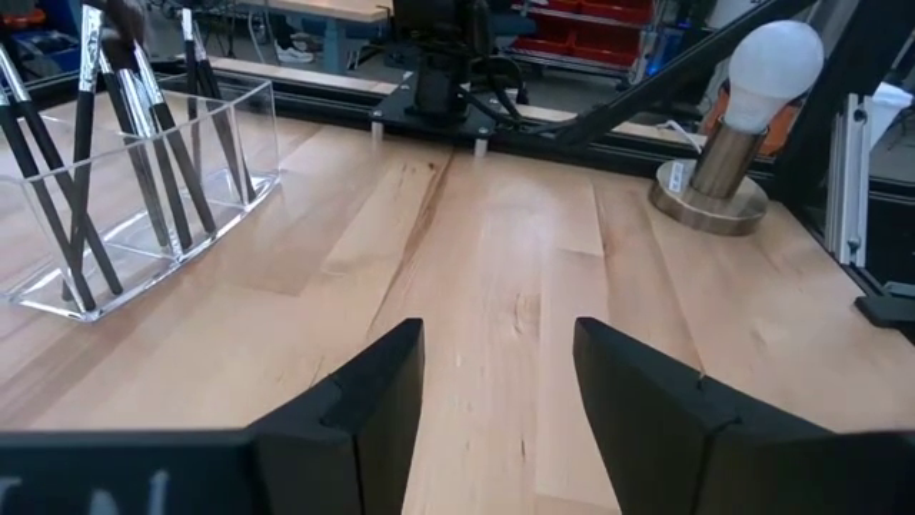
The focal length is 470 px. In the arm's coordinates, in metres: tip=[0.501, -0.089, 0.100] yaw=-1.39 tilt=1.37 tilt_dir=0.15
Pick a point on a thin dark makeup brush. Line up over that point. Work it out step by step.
Thin dark makeup brush: at (62, 185)
Where the gripper would land: below the image
Error right in the image ≈ -0.186 m
Error up in the image ≈ 0.108 m
Image right, in the arm's axes = (cos(yaw), sin(yaw)) = (cos(-1.39), sin(-1.39)) = (0.180, -0.984)
Image up, in the arm's axes = (-sin(yaw), cos(yaw)) = (0.984, 0.180)
Move = error right · image right + error up · image up = -0.186 · (0.180, -0.984) + 0.108 · (0.984, 0.180) = (0.073, 0.202) m
Target = tip + move = (0.501, -0.089) + (0.073, 0.202) = (0.574, 0.113) m
Length of the move = √(0.073² + 0.202²) = 0.215 m
Lined up already (within 0.02 m)? 0.215 ≥ 0.02, so no
